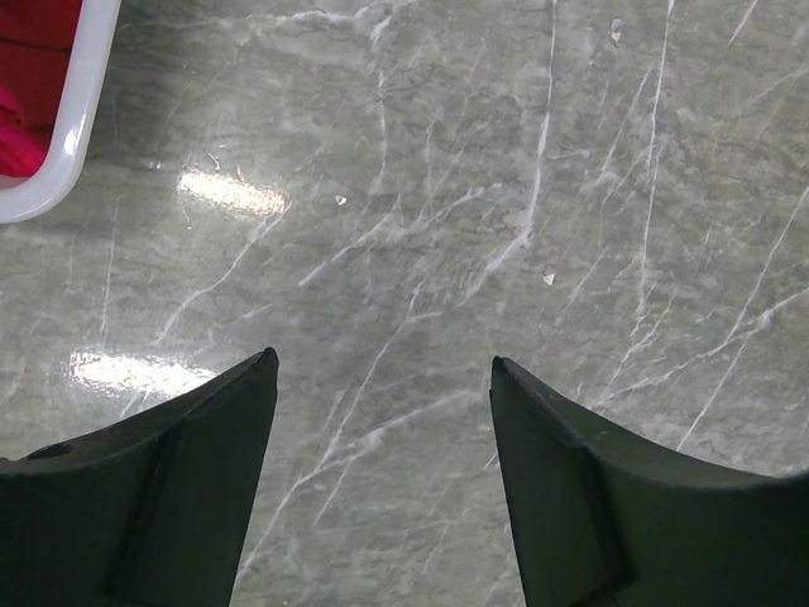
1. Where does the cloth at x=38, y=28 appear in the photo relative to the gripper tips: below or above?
Above.
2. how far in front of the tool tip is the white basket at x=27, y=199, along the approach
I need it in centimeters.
8.8 centimetres.
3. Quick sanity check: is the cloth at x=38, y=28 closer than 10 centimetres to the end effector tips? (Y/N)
N.
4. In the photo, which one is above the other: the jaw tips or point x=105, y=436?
The jaw tips.
